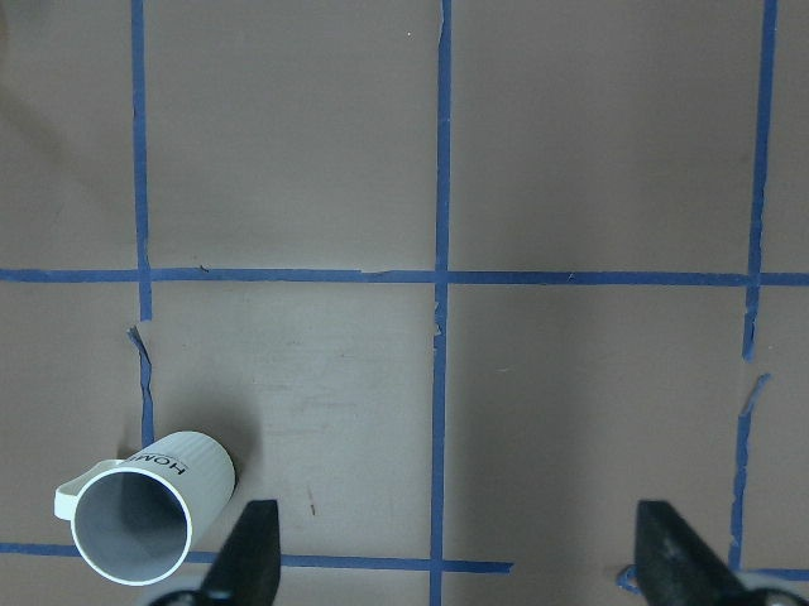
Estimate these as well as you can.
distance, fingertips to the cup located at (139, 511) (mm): 375
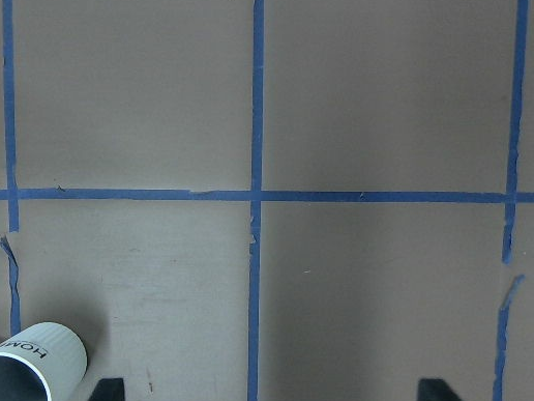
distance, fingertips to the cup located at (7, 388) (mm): 375
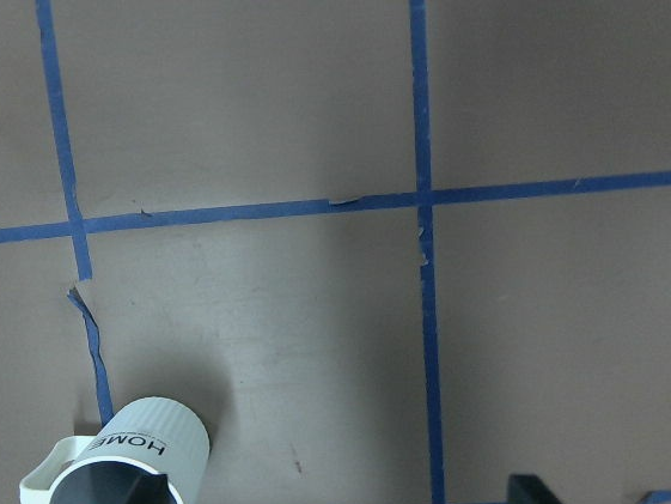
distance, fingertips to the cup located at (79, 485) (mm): 247
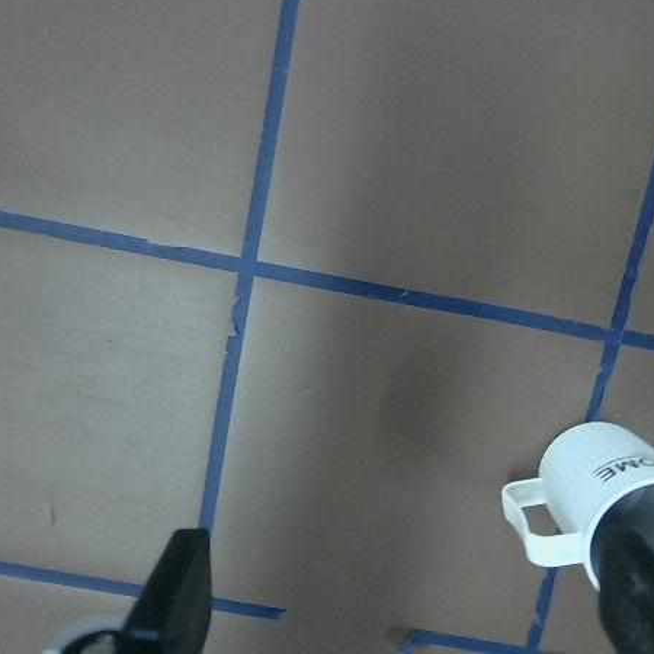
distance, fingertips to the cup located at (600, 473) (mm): 257
